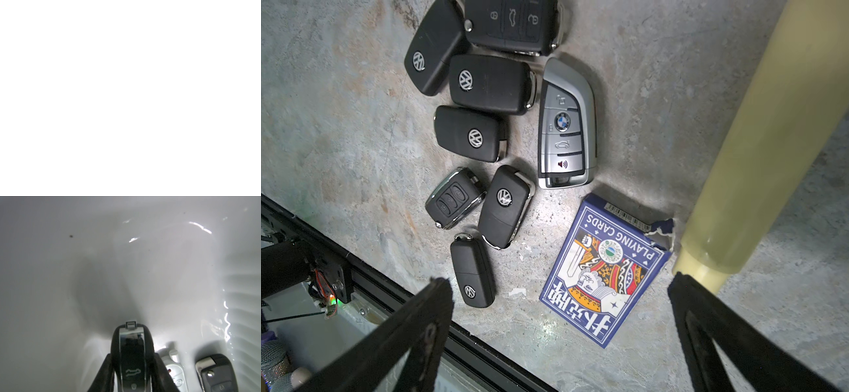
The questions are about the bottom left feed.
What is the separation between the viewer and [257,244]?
0.07m

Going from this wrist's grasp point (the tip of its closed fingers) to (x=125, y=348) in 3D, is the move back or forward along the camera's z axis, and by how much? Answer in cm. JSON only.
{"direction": "back", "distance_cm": 2.1}

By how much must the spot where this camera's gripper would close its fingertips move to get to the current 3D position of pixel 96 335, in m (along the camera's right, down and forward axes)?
(-0.034, -0.014, 0.012)

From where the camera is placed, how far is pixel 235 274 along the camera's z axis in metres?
0.08

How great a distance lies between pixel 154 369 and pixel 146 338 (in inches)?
0.83

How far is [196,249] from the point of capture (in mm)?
79

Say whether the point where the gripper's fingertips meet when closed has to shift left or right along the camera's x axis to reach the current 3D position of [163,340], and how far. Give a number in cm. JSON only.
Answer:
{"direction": "right", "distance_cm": 3.0}

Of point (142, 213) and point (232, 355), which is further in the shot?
point (232, 355)

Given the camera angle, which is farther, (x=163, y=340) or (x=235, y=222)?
(x=163, y=340)

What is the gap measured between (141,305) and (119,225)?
5.9 centimetres

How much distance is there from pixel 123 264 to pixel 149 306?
0.04 metres

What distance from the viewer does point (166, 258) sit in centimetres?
8.2

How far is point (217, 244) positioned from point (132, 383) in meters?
0.11

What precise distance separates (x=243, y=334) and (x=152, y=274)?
0.312 ft

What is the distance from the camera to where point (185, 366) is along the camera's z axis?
11.6 centimetres

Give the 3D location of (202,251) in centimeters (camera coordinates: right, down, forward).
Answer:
(5.2, -2.9, 7.9)

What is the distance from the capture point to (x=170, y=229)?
74mm

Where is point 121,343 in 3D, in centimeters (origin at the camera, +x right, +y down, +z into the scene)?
(-0.6, 3.2, 7.5)

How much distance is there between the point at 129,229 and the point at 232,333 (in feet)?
0.41

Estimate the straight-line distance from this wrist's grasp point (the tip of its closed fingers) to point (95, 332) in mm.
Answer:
41

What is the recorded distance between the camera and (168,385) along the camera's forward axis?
0.06 m

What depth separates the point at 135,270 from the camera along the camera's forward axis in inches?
3.35

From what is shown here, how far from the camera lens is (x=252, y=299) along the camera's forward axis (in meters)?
0.08

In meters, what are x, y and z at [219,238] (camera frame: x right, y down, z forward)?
(0.062, -0.036, 0.075)
